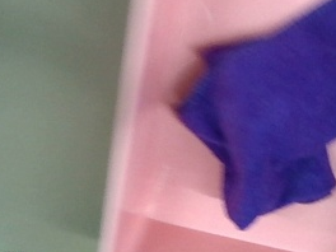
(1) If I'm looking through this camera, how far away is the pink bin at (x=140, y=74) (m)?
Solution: 0.278 m
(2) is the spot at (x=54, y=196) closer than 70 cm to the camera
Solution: Yes
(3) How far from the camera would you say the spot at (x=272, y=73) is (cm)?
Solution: 33.4 cm
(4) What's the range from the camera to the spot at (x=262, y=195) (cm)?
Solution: 35.6 cm
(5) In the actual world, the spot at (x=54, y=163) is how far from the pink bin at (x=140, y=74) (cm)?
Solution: 18.5 cm
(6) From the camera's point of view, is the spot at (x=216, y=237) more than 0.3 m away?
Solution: Yes
